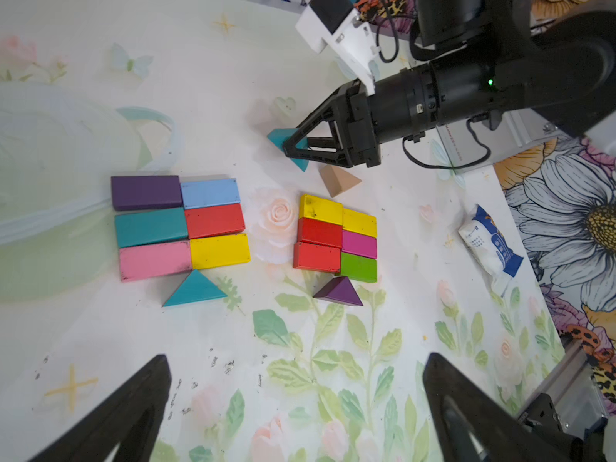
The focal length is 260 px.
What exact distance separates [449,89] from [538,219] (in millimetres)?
600

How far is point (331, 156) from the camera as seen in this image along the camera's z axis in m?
0.291

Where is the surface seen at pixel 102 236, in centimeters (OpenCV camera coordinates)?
(-19.4, 0.4, 23.8)

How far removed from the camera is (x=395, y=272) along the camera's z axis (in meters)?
0.401

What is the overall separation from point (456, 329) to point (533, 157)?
0.467m

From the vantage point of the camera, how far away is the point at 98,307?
0.741ft

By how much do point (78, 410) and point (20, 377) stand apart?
49mm

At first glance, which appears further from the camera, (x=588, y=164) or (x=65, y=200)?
(x=588, y=164)

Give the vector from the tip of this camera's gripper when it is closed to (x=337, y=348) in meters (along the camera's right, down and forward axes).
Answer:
(0.039, 0.088, 0.229)

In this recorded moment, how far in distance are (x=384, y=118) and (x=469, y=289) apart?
37.0 cm

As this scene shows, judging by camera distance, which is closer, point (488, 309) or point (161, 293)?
point (161, 293)

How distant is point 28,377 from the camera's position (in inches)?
7.74

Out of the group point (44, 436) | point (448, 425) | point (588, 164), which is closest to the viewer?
point (448, 425)

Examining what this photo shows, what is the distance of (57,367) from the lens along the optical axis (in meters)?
0.205

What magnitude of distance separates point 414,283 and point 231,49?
0.423 metres

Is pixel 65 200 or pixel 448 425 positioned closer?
pixel 448 425

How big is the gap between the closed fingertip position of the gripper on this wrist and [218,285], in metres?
0.203

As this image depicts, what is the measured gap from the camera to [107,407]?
2.74 inches

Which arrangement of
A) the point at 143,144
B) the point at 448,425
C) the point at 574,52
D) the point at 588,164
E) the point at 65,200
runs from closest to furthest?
the point at 448,425 < the point at 574,52 < the point at 65,200 < the point at 143,144 < the point at 588,164

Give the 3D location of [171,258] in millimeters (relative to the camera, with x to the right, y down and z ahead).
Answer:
(-133, 24, 248)

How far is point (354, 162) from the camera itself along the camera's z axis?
27.5 centimetres

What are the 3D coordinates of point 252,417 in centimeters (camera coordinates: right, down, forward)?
(-5.6, 17.6, 26.4)

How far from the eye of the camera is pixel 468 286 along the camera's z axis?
0.477m

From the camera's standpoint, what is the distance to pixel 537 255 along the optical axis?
0.656m

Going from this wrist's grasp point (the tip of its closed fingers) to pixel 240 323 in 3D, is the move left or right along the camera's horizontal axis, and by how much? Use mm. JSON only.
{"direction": "left", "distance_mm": 70}

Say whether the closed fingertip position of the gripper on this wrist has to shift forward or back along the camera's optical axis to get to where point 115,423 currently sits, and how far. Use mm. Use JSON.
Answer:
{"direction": "back", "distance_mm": 28}

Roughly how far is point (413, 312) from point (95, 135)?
45.1 centimetres
